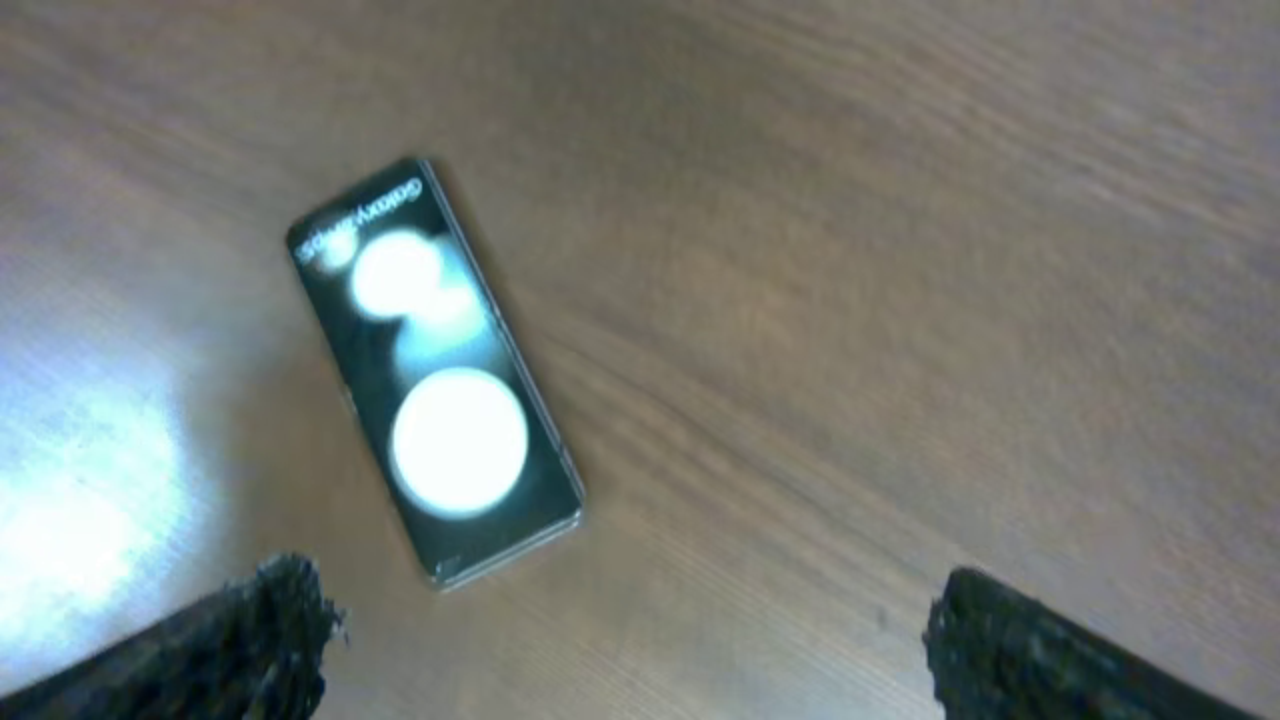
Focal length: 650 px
Question: Please work out how wide the phone is.
Answer: 72 millimeters

Question: how long the phone is?
Answer: 166 millimeters

Question: Work out how far the phone is from the camera's viewpoint.
Answer: 254 millimeters

